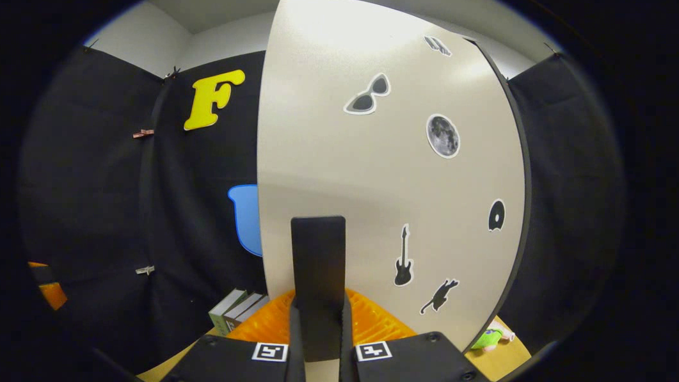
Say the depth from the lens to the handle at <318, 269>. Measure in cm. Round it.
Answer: about 12cm
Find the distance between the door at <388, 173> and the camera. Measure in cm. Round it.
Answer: about 17cm
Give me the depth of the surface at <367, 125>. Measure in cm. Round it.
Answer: about 16cm
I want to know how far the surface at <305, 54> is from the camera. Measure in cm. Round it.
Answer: about 16cm
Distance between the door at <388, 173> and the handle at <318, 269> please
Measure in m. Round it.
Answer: about 0.10m
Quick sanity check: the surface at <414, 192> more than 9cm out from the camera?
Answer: yes
